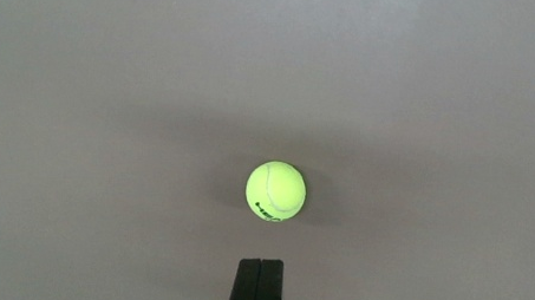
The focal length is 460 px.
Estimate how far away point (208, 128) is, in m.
0.538
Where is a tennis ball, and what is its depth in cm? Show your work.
Location: (274, 191)
Edges: (245, 191), (306, 191)
Size in the image = 306 − 245 = 61 px
True size ≈ 6.6 cm
Distance from the camera = focal length × true size ÷ size in the image = 460 × 6.6 ÷ 61 = 49.8 cm
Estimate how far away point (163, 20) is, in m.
0.520
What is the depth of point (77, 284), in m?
0.582
